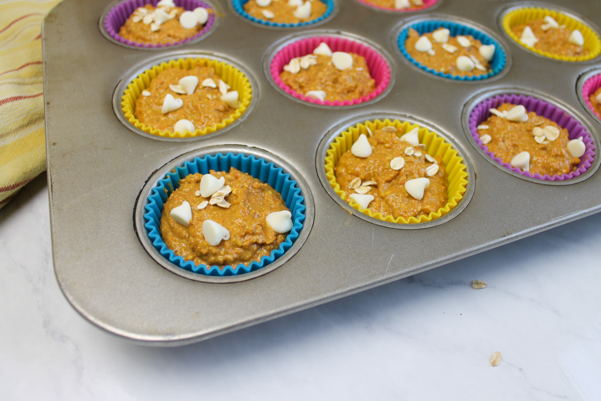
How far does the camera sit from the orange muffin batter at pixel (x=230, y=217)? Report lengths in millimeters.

216

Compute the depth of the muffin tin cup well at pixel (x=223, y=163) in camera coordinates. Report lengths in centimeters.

23.9

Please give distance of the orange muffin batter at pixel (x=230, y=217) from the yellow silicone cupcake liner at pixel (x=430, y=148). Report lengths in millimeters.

108

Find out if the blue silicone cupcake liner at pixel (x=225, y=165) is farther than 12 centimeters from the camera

yep

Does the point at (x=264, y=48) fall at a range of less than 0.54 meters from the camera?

yep

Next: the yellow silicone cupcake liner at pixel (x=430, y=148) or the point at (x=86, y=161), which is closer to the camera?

point at (x=86, y=161)

